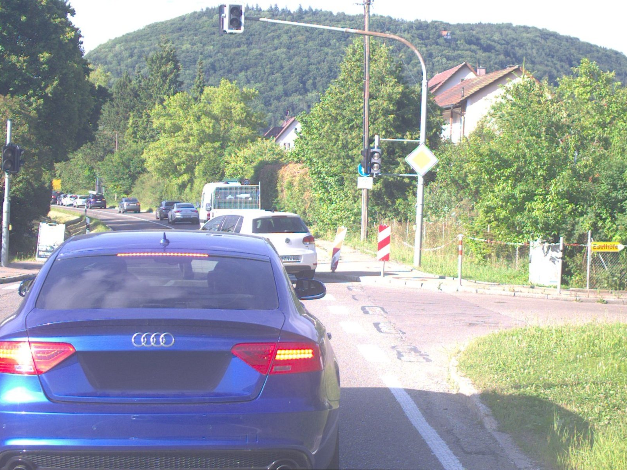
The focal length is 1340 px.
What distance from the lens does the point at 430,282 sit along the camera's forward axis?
27345 mm

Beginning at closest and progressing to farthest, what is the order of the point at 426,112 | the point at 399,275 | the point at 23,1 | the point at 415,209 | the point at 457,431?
the point at 457,431 < the point at 399,275 < the point at 415,209 < the point at 426,112 < the point at 23,1

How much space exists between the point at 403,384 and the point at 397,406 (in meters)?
1.18

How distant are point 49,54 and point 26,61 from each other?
1.89m

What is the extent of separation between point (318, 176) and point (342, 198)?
10002 mm

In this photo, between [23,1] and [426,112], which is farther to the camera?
[23,1]

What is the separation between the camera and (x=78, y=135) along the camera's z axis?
245ft

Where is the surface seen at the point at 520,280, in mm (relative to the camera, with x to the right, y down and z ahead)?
(4592, 998, 29764)

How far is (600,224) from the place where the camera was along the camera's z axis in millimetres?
28945

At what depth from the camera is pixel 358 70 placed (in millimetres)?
55711

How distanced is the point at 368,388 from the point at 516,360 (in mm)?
1793

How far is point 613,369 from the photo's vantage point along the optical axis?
12038 millimetres

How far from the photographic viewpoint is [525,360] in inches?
485

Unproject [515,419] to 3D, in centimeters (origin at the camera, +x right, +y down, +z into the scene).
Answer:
(144, 131, 958)

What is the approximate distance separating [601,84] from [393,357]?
696 inches

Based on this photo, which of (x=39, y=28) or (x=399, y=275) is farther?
(x=39, y=28)

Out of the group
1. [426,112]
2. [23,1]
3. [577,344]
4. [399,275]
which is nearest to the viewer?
[577,344]

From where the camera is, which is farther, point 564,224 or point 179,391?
point 564,224

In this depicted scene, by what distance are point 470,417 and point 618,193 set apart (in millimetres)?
19850

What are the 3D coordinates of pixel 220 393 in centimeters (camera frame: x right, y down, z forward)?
(-42, 71, 604)

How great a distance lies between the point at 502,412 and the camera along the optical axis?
986cm

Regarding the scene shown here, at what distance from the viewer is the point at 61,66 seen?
71.5 m

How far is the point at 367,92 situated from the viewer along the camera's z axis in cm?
5505
